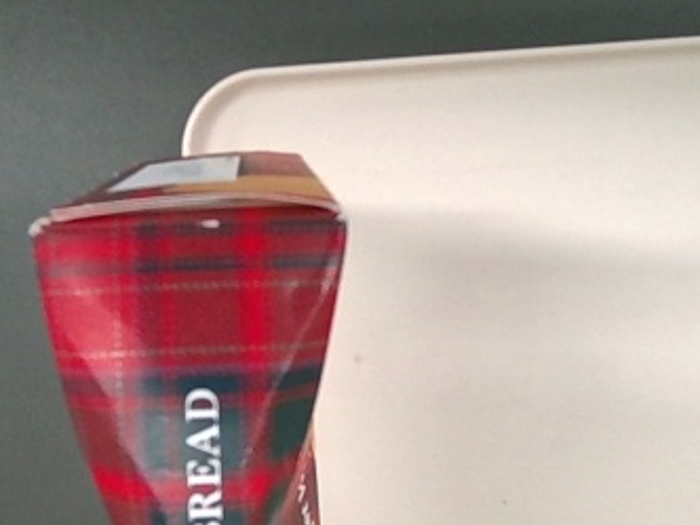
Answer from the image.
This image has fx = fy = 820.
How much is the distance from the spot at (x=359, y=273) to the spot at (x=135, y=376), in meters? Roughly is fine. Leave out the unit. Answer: 0.25
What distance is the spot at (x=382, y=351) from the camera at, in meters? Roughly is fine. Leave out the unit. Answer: 0.37
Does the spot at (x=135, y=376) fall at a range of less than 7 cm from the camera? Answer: No
